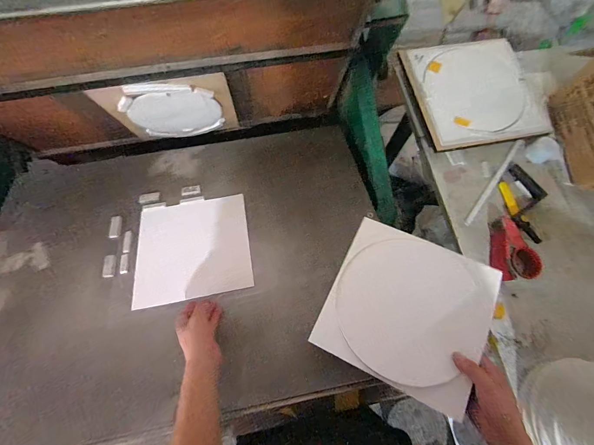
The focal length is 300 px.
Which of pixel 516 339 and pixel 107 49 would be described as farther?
pixel 516 339

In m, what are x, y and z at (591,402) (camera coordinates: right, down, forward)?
(0.596, 0.365, 0.600)

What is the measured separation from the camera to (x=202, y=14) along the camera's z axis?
0.594 meters

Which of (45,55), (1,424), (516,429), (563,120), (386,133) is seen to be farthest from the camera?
(386,133)

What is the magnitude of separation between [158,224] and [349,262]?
48.0cm

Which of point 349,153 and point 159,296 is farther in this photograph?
point 349,153

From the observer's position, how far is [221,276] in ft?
2.153

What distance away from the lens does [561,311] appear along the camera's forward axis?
736 millimetres

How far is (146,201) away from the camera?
0.762 meters

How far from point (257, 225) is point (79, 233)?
0.448 m

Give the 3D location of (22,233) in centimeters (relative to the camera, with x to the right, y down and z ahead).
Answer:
(-69.8, 2.8, 75.3)

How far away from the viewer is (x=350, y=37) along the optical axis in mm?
664

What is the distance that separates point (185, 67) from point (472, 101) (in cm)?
87.0

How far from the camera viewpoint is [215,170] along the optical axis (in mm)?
818

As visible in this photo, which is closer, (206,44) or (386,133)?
(206,44)

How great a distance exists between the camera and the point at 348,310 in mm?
522

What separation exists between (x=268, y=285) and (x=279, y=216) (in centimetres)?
17.9

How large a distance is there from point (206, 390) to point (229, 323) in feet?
0.429

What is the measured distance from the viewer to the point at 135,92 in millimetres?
703

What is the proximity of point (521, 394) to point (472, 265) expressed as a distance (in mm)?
391

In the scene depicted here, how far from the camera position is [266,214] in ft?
2.416

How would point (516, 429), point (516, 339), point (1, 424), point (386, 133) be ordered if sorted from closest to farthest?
point (516, 429)
point (1, 424)
point (516, 339)
point (386, 133)

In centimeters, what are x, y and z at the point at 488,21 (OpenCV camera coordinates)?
(100.0, -105.0, 154.3)
